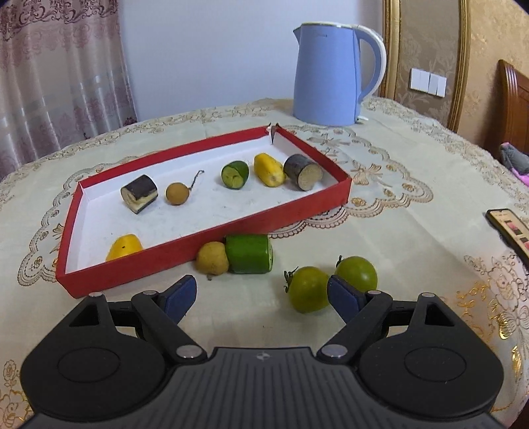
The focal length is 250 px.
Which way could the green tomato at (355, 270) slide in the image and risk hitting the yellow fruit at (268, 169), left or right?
Left
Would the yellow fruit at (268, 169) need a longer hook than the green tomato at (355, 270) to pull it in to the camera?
Yes
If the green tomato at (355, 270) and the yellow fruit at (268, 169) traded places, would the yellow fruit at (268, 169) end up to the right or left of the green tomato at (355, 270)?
Right
